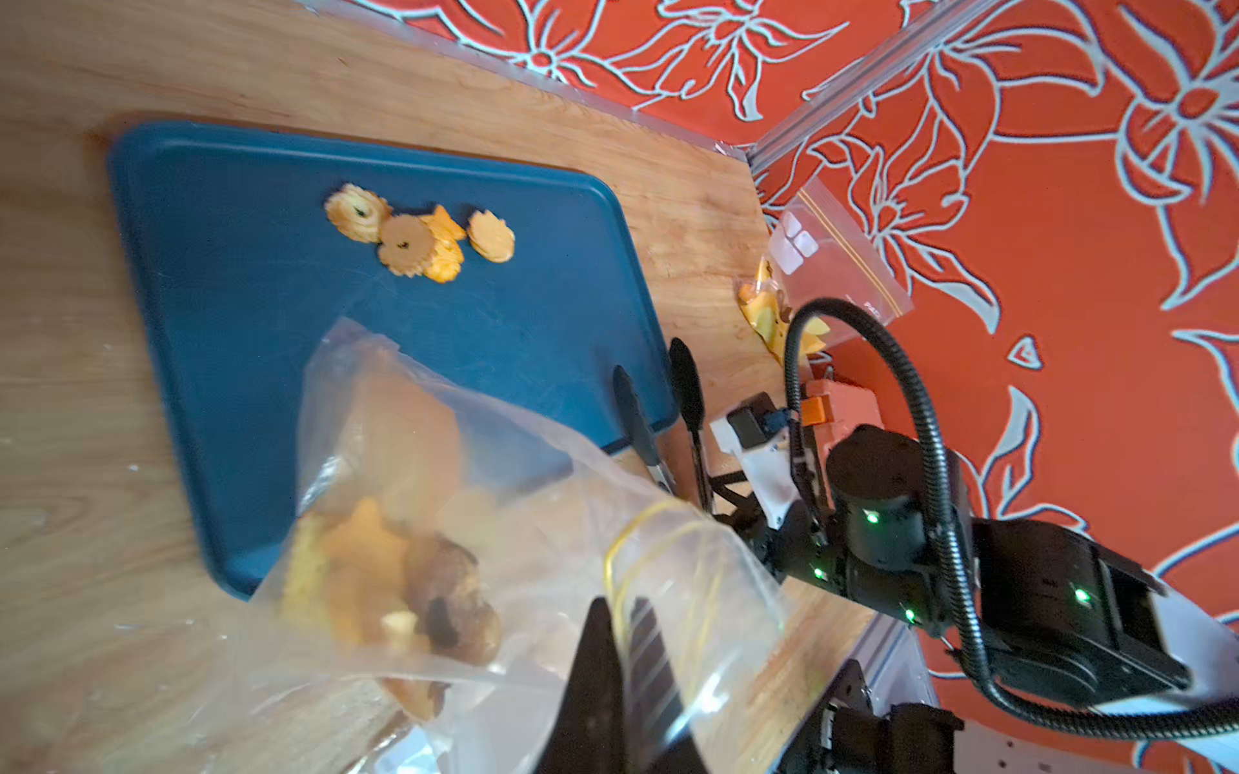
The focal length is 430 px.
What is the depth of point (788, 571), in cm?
34.7
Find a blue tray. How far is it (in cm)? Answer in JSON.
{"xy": [253, 280], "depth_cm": 26.4}
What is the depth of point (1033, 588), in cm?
23.4
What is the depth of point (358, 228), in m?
0.306
